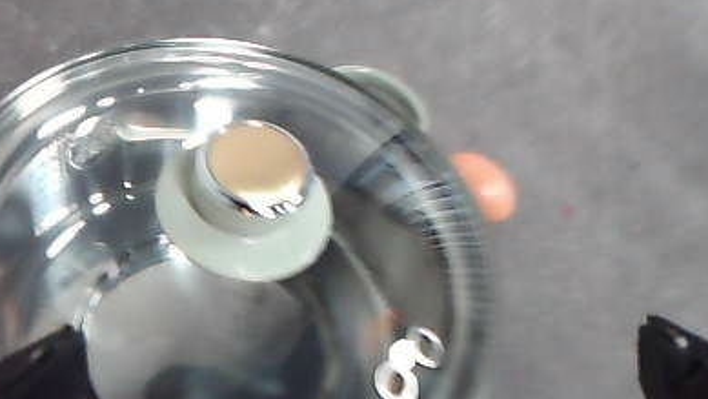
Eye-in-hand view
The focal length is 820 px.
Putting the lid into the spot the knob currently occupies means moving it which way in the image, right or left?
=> right
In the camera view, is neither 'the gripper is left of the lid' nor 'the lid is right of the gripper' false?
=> no
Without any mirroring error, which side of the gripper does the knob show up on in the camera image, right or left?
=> left
